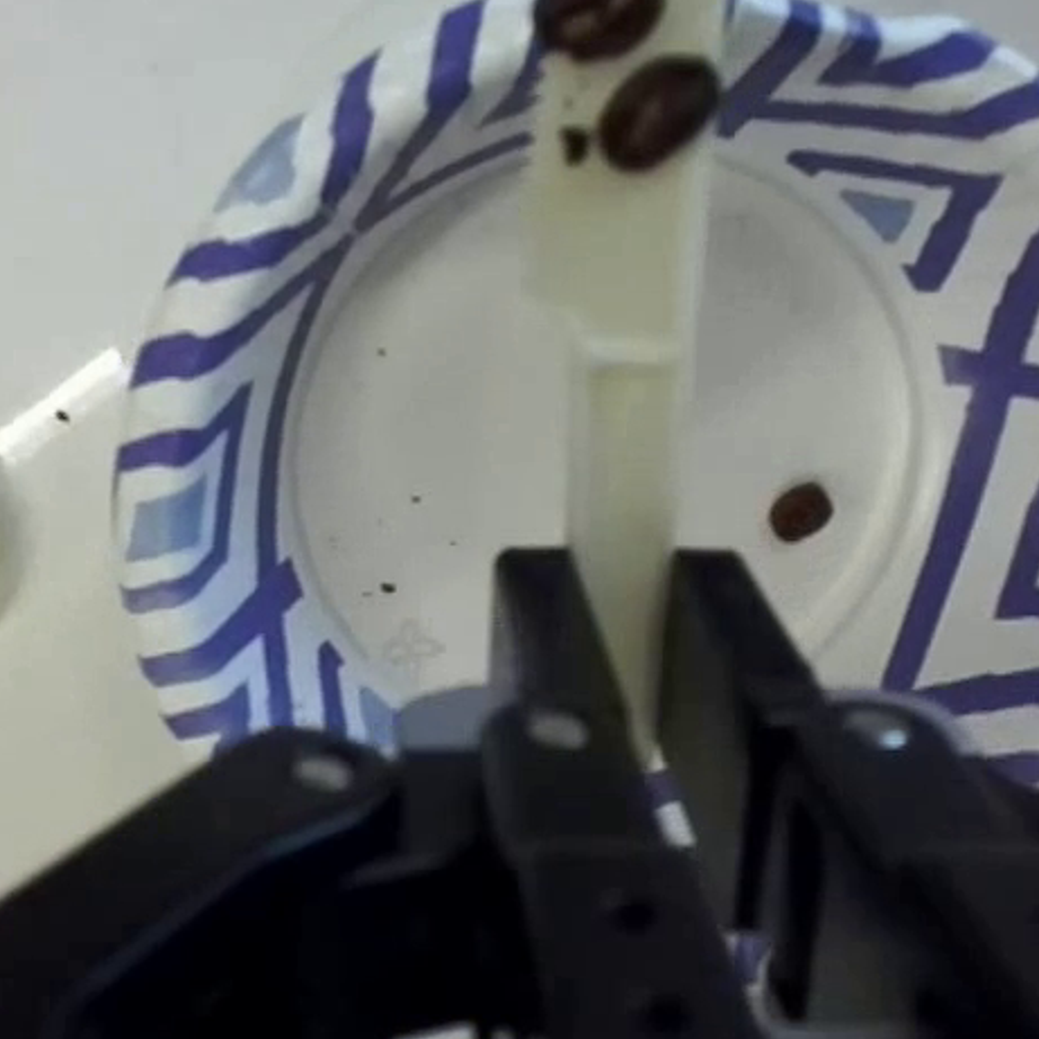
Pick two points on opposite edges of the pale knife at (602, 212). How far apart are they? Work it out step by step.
Real size ~ 1.6 cm
Endpoints: (536, 208), (704, 219)
Size in pixels = sqrt((704 - 536)**2 + (219 - 208)**2) = 168 px
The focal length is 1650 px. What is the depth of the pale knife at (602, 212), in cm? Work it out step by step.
Distance from the camera = focal length * real size / size in pixels = 1650 * 1.6 / 168 = 15.7 cm
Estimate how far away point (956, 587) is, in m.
0.256
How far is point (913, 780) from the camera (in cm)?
12.1
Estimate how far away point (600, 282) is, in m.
0.161
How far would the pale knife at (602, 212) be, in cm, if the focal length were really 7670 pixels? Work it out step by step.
Distance from the camera = focal length * real size / size in pixels = 7670 * 1.6 / 168 = 73.0 cm
